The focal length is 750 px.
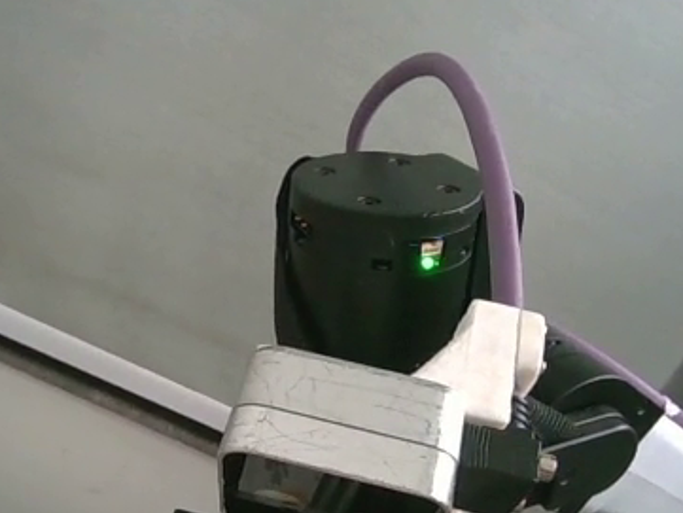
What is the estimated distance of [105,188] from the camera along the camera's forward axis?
67.6cm

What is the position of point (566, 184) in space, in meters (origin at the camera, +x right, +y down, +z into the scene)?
(0.209, -0.065, 0.735)

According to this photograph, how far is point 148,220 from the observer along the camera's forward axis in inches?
27.11

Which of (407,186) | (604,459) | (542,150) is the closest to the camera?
(407,186)

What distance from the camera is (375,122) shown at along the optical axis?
697mm

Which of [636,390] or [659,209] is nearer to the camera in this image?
[636,390]

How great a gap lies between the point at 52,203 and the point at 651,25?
1.837ft

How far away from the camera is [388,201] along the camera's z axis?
0.700 feet

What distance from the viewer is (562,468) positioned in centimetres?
25.7

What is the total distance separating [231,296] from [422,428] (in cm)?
58.8

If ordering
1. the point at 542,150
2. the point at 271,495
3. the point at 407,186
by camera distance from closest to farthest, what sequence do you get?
the point at 271,495 → the point at 407,186 → the point at 542,150

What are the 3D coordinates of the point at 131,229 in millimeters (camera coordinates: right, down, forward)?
(-197, -25, 689)

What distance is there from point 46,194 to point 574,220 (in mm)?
498

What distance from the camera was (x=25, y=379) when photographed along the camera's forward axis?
733 millimetres

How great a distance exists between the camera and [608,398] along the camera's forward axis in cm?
27.8

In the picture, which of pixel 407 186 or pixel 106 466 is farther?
pixel 106 466

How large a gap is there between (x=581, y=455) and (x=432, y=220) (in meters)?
0.110

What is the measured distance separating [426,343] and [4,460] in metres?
0.682

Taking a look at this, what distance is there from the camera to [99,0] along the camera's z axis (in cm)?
63.9

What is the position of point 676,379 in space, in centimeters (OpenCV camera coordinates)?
(34.6, 13.0, 80.4)

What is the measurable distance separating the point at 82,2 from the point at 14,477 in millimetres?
491

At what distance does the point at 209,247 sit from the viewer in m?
0.702

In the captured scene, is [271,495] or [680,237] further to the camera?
[680,237]
